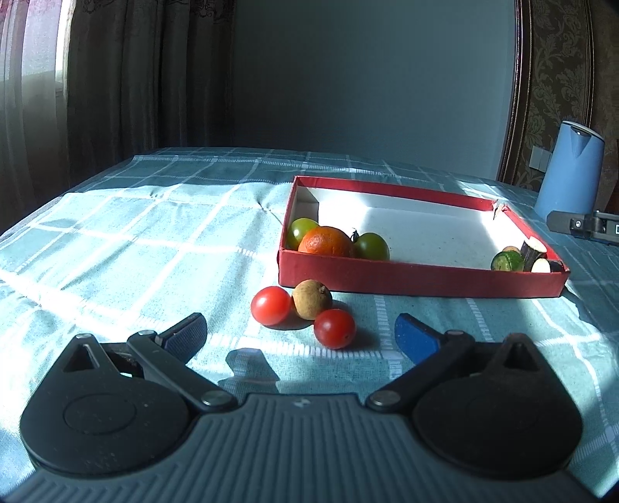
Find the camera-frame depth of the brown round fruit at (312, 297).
18.6 cm

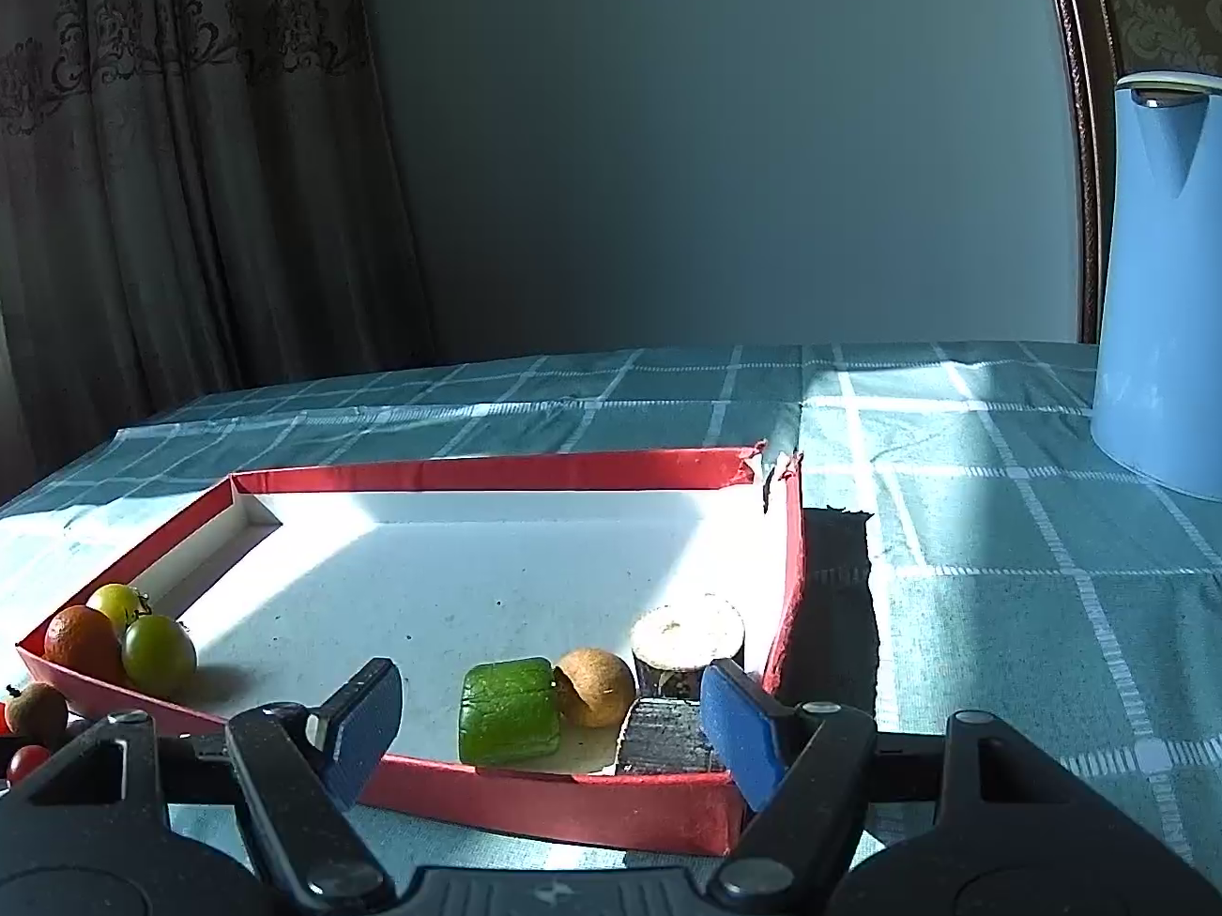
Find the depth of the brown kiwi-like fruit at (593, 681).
20.8 cm

